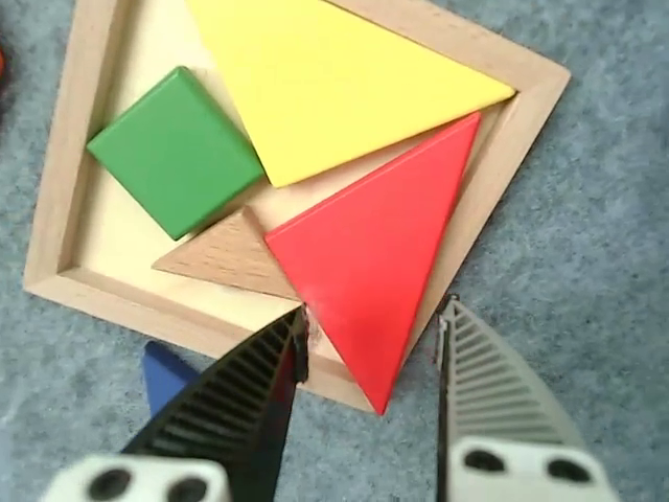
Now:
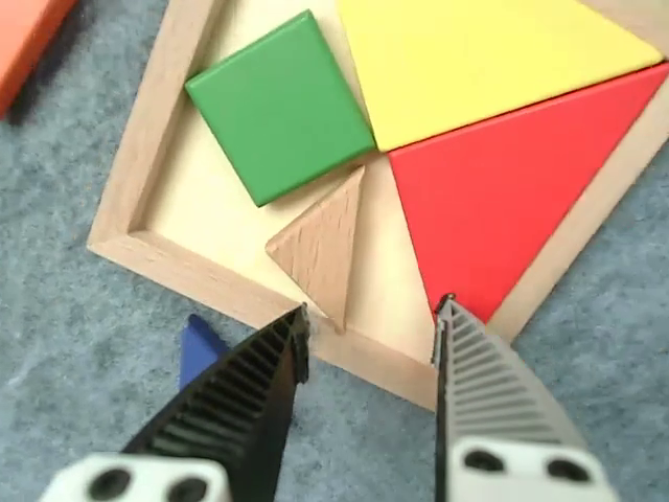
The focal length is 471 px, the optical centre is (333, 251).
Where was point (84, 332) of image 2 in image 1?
[58, 368]
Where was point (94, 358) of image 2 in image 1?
[72, 389]
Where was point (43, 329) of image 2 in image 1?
[23, 371]
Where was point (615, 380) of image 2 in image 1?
[544, 352]
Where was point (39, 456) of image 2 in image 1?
[42, 477]
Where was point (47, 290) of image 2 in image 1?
[19, 336]
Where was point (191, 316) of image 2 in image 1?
[149, 343]
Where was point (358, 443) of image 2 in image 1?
[320, 435]
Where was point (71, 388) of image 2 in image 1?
[57, 418]
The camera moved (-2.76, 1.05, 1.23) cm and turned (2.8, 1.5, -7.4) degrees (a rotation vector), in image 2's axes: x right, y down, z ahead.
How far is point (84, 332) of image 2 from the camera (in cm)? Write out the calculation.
Same point in image 1: (58, 368)
Lens distortion: small
Corrected for the turn = (58, 368) rotated by (-2.8, -1.5, 7.4) degrees = (23, 356)
Parallax in x = 23 - 84 = -61 px
Pixels from centre = 23 - 333 = -310 px
Depth = (focal length * move right - pixels from centre * move ahead) / parallax = (471 * (-2.76) - (-310) * 1.23) / (-61) = (-1299.96 - (-381.3)) / (-61) = -918.66 / (-61) = 15.1 cm
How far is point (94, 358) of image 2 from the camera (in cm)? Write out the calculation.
Same point in image 1: (72, 389)
Lens distortion: small
Corrected for the turn = (72, 389) rotated by (-2.8, -1.5, 7.4) degrees = (34, 380)
Parallax in x = 34 - 94 = -60 px
Pixels from centre = 34 - 333 = -299 px
Depth = (focal length * move right - pixels from centre * move ahead) / parallax = (471 * (-2.76) - (-299) * 1.23) / (-60) = (-1299.96 - (-367.77)) / (-60) = -932.19 / (-60) = 15.5 cm
